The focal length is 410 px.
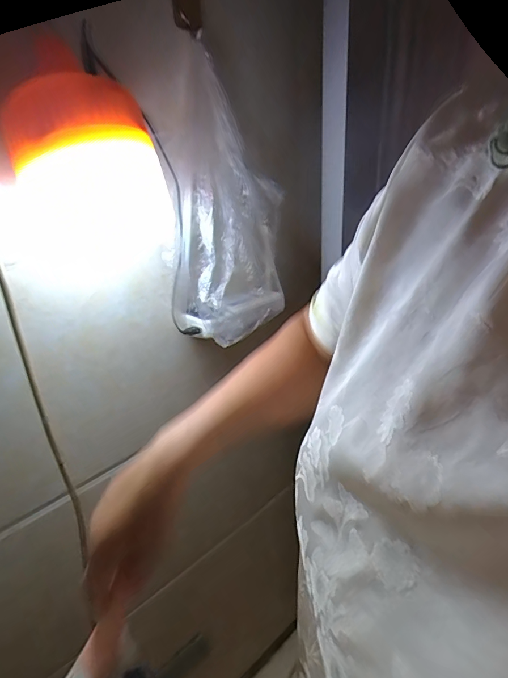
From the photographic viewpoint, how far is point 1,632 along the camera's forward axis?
0.532m

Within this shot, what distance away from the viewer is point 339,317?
31.6cm

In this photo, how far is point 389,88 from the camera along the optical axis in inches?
20.34

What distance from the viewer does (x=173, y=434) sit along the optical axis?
339 millimetres

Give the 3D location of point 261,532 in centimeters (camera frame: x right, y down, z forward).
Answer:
(1.6, 40.4, 85.2)

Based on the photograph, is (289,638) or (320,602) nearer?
(320,602)

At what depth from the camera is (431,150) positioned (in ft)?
0.669

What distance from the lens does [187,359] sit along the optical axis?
579mm

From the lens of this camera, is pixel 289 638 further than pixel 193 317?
Yes

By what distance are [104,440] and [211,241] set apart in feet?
0.968

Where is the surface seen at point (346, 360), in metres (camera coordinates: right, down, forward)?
(0.056, 0.013, 0.249)

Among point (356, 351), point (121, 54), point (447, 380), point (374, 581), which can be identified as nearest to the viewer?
point (447, 380)

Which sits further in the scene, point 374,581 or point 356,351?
point 356,351

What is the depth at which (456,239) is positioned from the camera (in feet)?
0.596

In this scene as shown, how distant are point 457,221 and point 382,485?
121 millimetres

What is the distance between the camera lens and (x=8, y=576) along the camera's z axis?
0.514m

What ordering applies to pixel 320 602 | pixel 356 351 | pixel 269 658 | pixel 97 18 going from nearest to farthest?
pixel 320 602, pixel 356 351, pixel 97 18, pixel 269 658

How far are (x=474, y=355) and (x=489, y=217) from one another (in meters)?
0.065

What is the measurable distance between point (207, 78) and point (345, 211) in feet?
0.758

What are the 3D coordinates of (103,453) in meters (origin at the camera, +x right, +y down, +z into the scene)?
(-0.201, 0.153, 0.545)

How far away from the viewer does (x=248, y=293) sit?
57.4 centimetres

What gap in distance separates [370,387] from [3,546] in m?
0.516

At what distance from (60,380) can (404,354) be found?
1.344 ft
